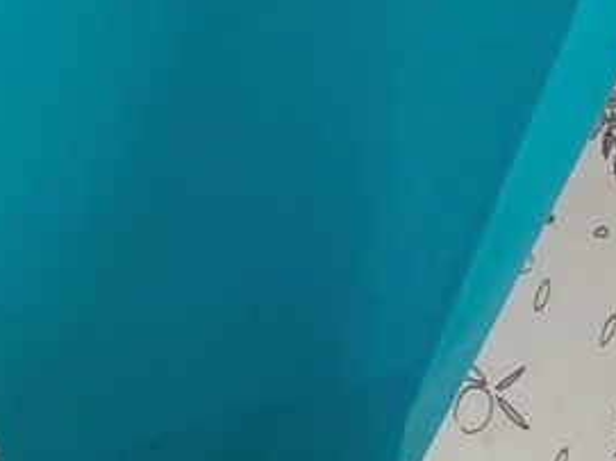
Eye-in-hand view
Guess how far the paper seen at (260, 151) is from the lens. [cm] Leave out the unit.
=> 10.1
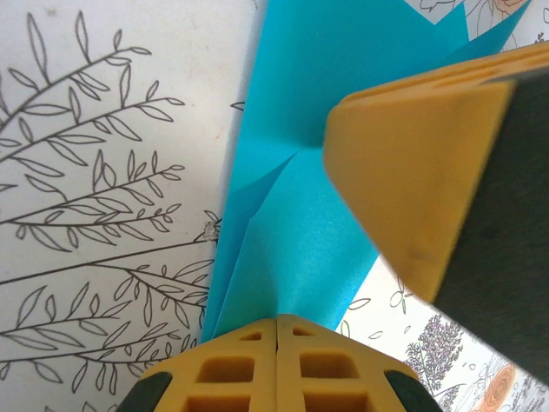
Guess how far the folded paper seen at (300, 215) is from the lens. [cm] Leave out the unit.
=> 8.8
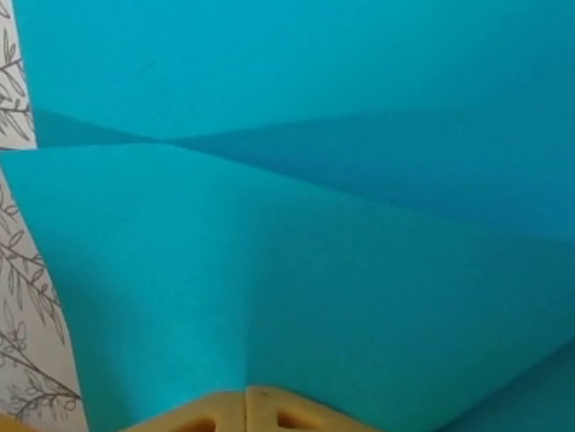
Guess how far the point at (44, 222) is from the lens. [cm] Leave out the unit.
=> 10.8
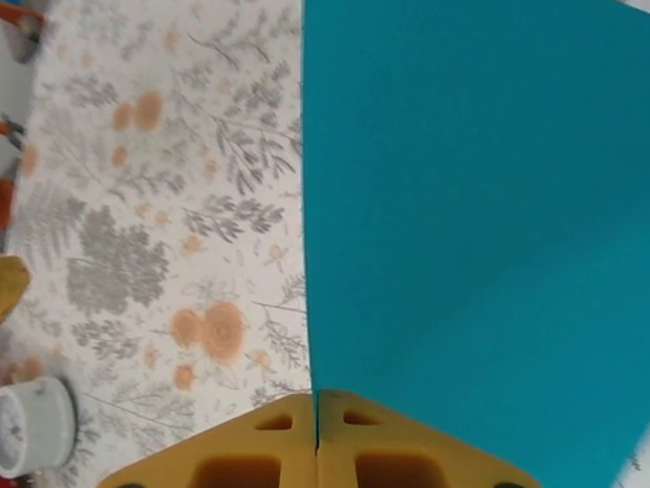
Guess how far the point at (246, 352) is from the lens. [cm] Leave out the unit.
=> 41.4
